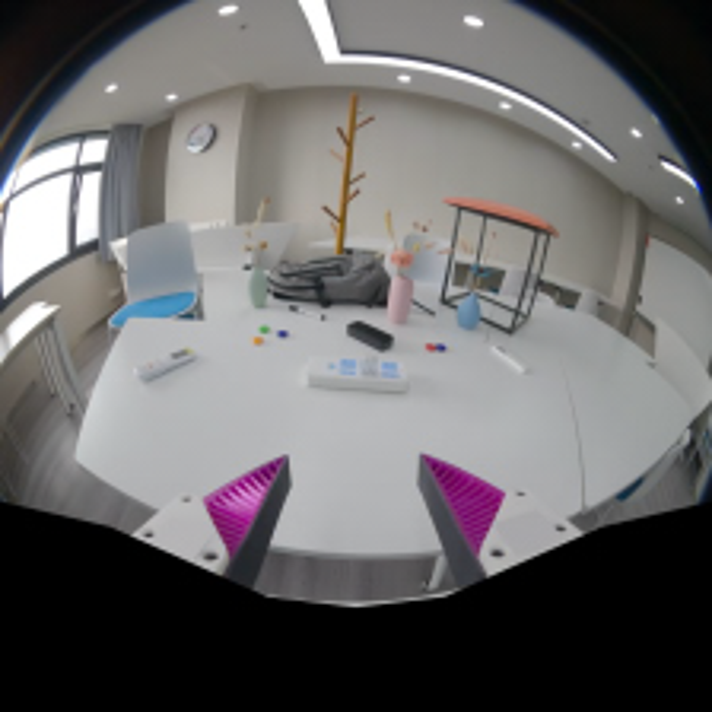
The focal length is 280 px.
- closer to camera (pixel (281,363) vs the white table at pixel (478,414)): the white table at pixel (478,414)
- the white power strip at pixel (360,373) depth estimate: 1.9 ft
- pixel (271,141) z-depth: 7.4 ft
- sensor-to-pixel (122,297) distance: 8.3 ft
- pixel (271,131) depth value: 7.2 ft
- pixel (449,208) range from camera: 8.5 ft
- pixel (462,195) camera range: 8.2 ft
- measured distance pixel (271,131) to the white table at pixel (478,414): 10.8 ft
